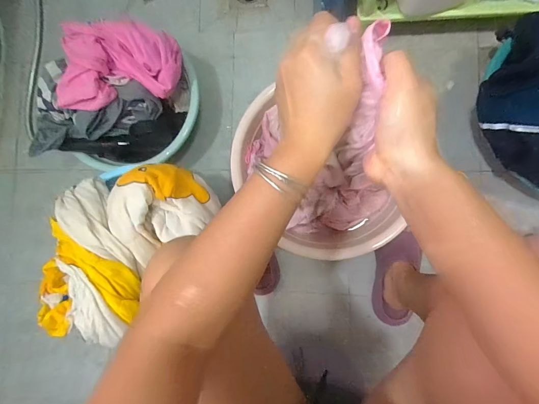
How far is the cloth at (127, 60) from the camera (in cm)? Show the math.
Edges: (58, 79), (179, 79)
Physical size ~ 23.7 cm
Size in the image = 179 - 58 = 121 px
Focal length ~ 310 px
Distance = focal length * physical size / size in the image = 310 * 23.7 / 121 = 60.7 cm
